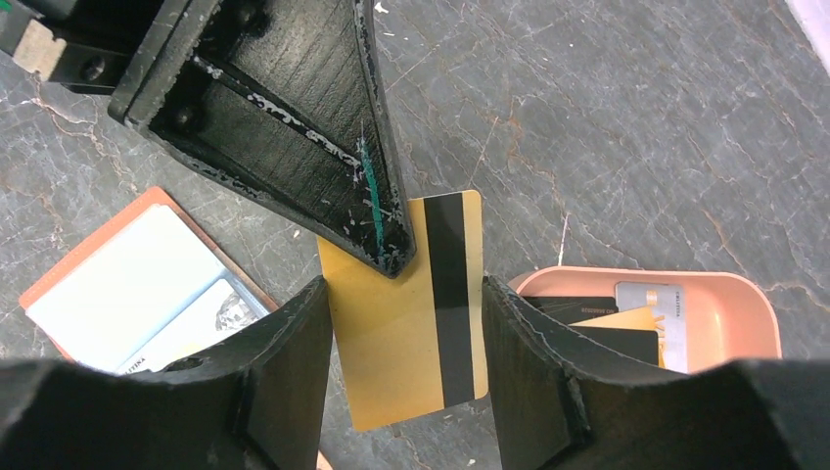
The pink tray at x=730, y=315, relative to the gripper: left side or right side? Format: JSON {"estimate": "right"}
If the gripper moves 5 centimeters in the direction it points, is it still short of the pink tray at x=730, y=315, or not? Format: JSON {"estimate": true}
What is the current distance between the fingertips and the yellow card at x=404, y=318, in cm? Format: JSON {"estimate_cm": 1.2}
